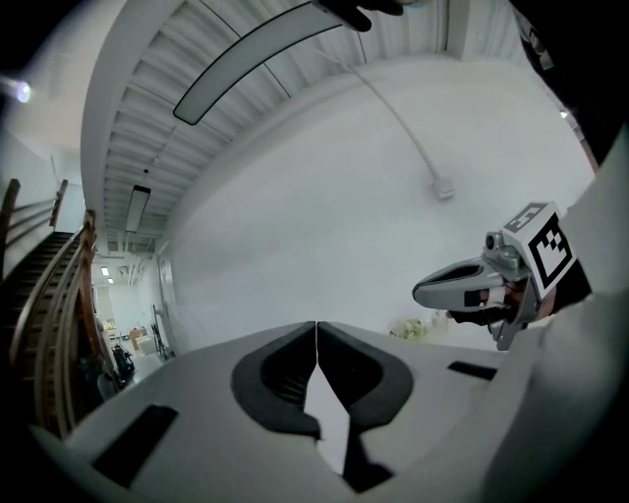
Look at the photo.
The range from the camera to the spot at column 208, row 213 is 126.8 centimetres.
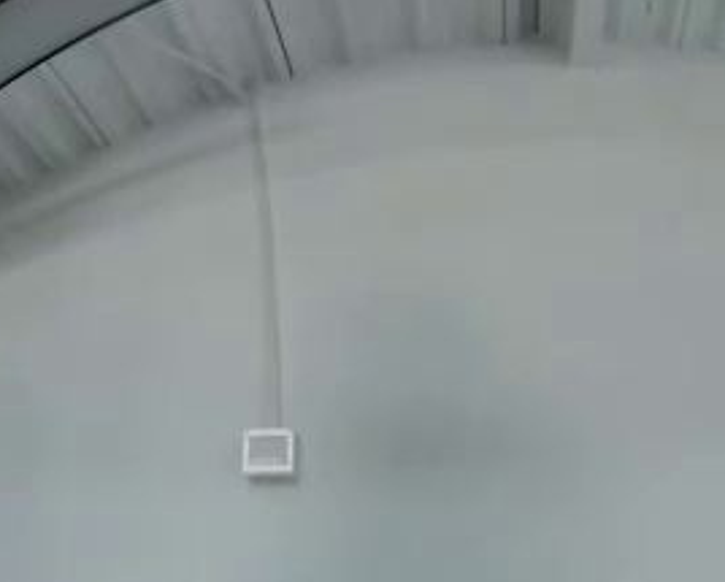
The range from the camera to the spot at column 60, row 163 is 135.0 centimetres.
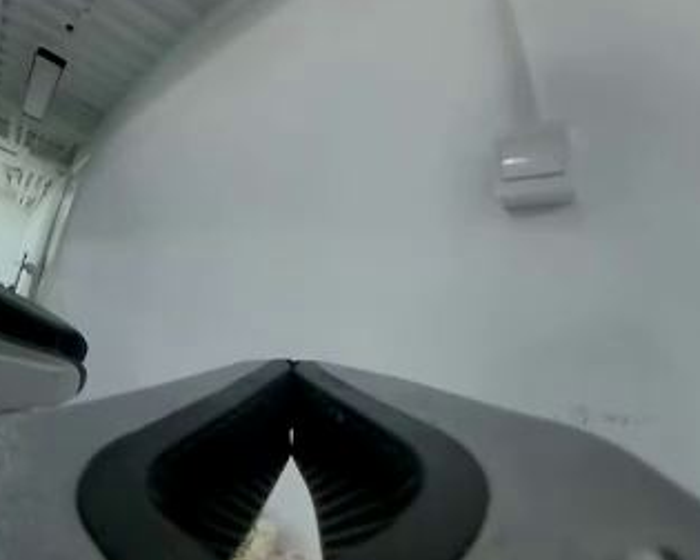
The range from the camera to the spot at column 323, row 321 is 50.2 centimetres.
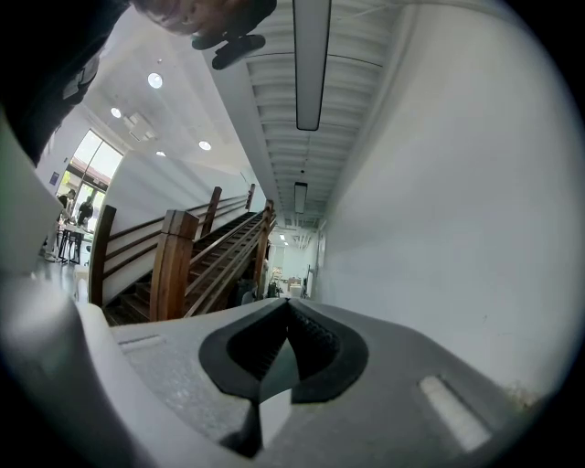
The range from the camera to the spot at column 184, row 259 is 87.2 centimetres.
